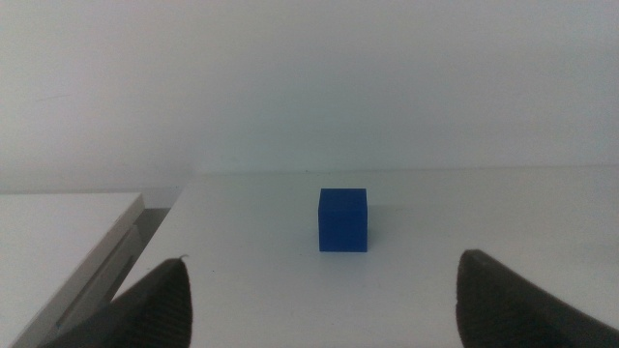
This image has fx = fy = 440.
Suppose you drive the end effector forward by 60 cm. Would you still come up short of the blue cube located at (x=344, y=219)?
no

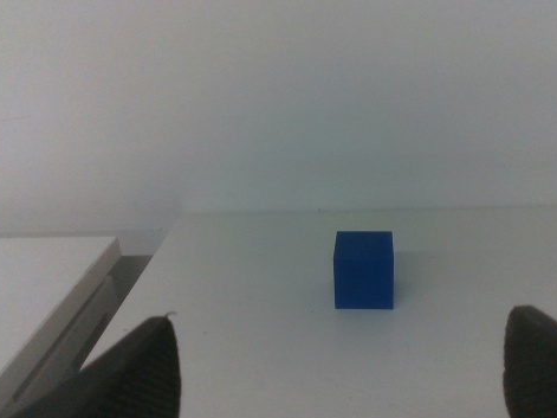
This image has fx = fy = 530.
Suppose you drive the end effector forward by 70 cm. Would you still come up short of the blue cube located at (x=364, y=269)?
no

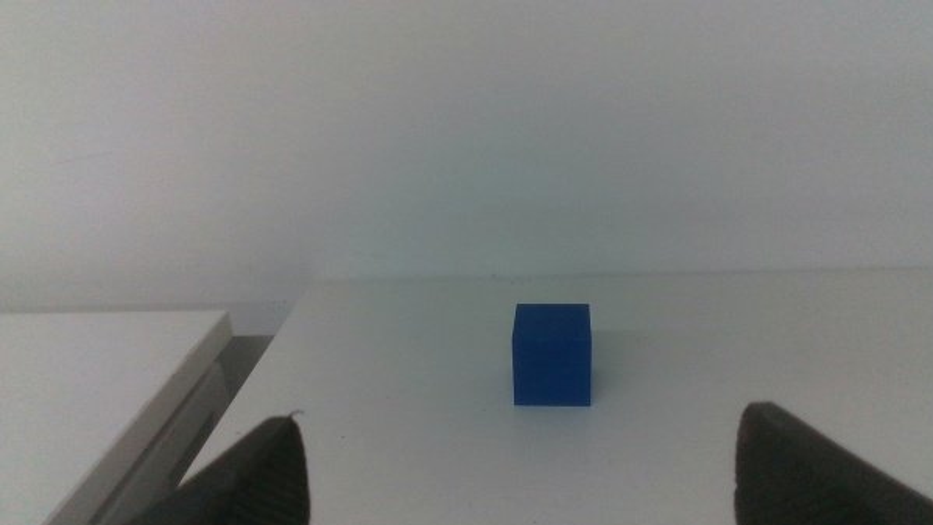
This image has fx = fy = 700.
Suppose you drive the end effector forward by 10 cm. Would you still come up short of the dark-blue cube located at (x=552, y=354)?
yes

